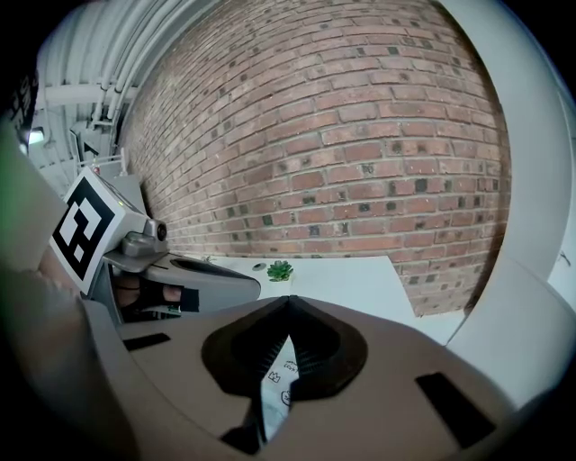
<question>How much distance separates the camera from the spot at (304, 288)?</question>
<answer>approx. 37 cm</answer>
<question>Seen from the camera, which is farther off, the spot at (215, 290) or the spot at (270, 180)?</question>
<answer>the spot at (270, 180)</answer>
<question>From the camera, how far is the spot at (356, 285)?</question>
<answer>approx. 33 cm</answer>
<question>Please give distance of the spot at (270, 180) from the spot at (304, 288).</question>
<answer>approx. 37 cm</answer>
